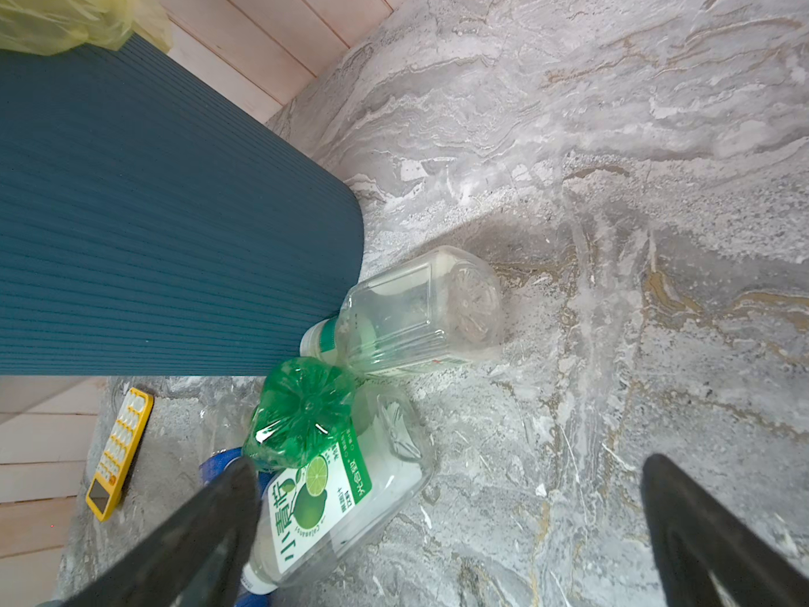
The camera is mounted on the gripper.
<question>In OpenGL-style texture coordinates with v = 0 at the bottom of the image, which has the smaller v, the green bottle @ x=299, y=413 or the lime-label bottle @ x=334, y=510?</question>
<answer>The lime-label bottle</answer>
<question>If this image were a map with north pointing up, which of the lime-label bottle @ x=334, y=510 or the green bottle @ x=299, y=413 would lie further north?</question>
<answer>The green bottle</answer>
